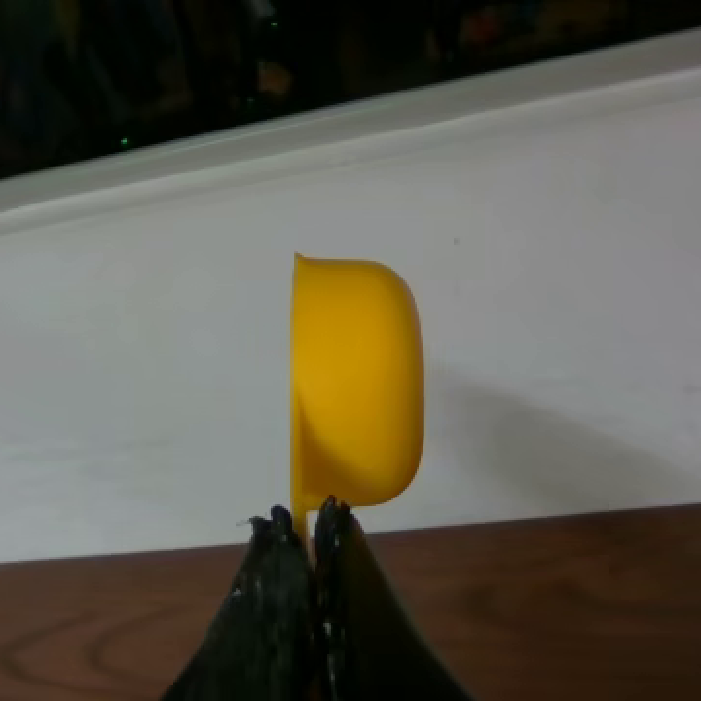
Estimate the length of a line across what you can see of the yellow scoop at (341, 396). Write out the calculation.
True size ≈ 2.2 cm
Edges: (293, 396), (421, 396)
Size in the image = 421 - 293 = 128 px
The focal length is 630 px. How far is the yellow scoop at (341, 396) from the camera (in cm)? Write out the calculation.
Depth = focal length × true size / size in the image = 630 × 2.2 / 128 = 10.8 cm
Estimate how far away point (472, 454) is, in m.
0.539
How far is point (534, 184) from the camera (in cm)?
40.8
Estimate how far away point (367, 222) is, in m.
0.433
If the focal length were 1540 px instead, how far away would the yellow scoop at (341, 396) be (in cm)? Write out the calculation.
Depth = focal length × true size / size in the image = 1540 × 2.2 / 128 = 26.5 cm
